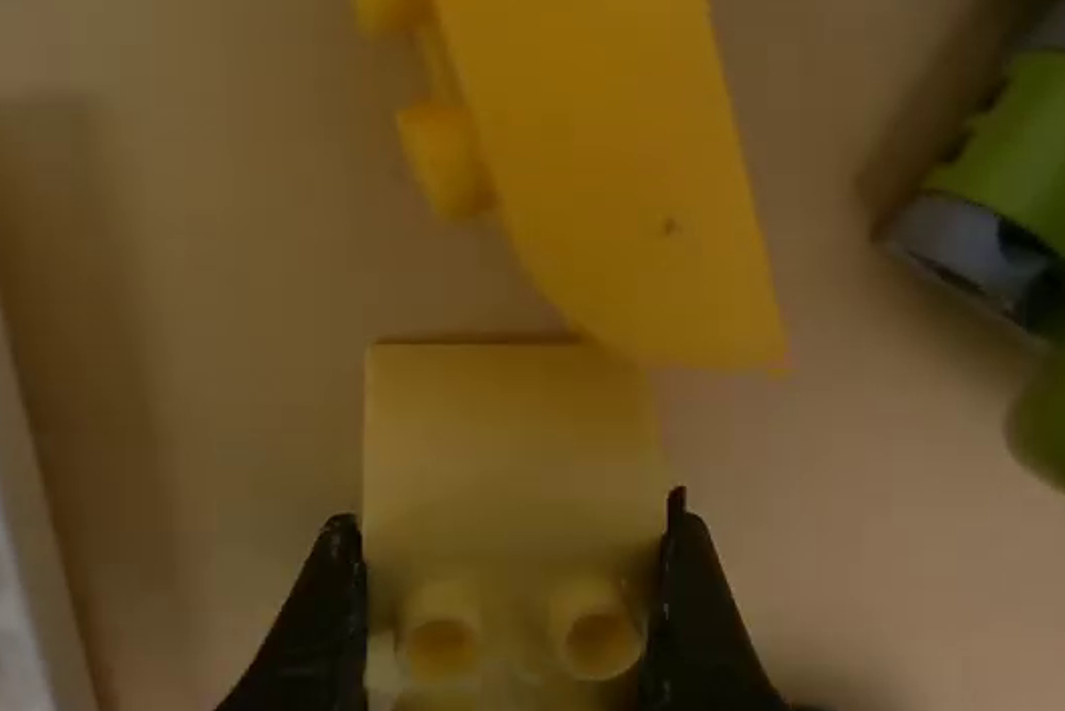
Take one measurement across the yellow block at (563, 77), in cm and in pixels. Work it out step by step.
Physical span ≈ 2.0 cm
Opposite edges: (467, 101), (713, 40)
Span in the image = √((713 − 467)² + (101 − 40)²) = 253 px
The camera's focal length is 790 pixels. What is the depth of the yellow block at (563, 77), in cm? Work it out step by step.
Depth = focal length × physical span / span in the image = 790 × 2.0 / 253 = 6.2 cm
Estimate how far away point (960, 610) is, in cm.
12.2
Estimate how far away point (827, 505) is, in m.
0.114
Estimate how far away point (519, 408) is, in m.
0.087
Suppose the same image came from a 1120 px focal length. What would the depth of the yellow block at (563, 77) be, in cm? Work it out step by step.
Depth = focal length × physical span / span in the image = 1120 × 2.0 / 253 = 8.9 cm
